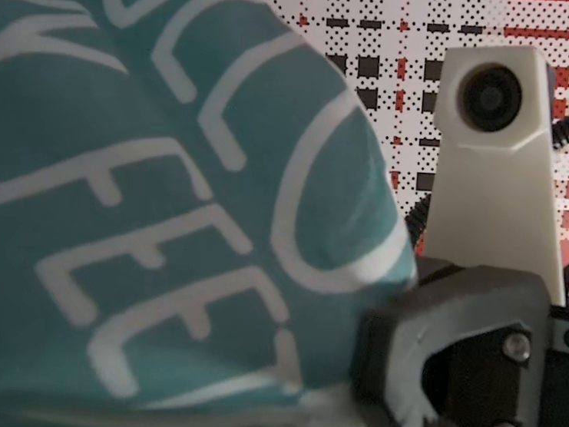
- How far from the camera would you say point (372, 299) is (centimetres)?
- About 9.7 cm.
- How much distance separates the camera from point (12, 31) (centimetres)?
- About 8.7 cm.
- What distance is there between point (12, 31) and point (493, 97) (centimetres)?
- About 14.1 cm.
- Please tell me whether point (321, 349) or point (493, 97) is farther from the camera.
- Point (493, 97).
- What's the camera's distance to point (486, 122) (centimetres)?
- About 16.8 cm.
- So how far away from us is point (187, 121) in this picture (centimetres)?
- About 9.7 cm.
